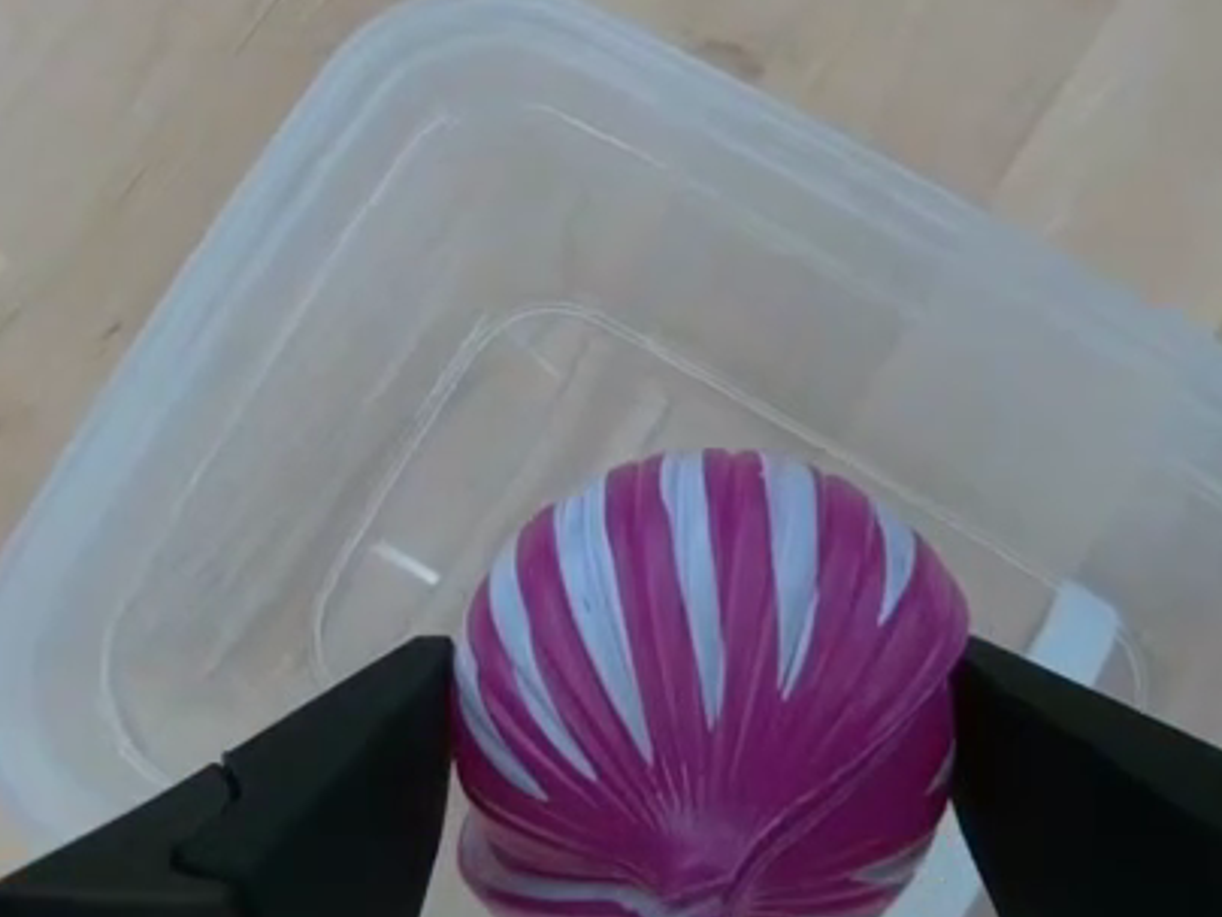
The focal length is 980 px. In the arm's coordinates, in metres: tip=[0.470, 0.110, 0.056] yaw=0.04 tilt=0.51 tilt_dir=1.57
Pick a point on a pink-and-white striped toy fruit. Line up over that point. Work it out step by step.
Pink-and-white striped toy fruit: at (712, 643)
Going straight down, the gripper lands at: (706, 687)
Error right in the image ~ -0.002 m
Error up in the image ~ 0.004 m
Image right, in the arm's axes = (cos(yaw), sin(yaw)) = (cos(0.04), sin(0.04)) = (0.999, 0.040)
Image up, in the arm's axes = (-sin(yaw), cos(yaw)) = (-0.040, 0.999)
Move = error right * image right + error up * image up = -0.002 * (0.999, 0.040) + 0.004 * (-0.040, 0.999) = (-0.002, 0.004) m
Goal = tip + move = (0.470, 0.110) + (-0.002, 0.004) = (0.468, 0.114) m
Distance to move = sqrt((-0.002)**2 + 0.004**2) = 0.004 m
Lined up already (within 0.02 m)? 0.004 < 0.02, so yes
